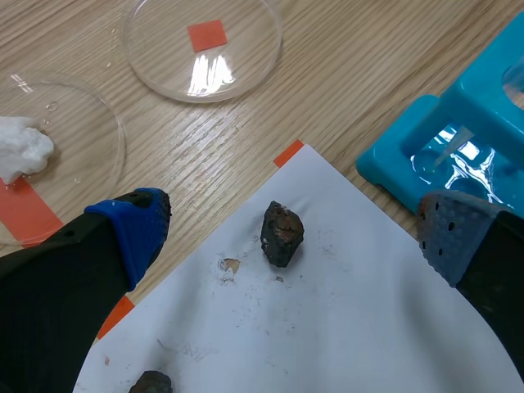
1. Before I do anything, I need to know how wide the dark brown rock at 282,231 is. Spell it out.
two centimetres
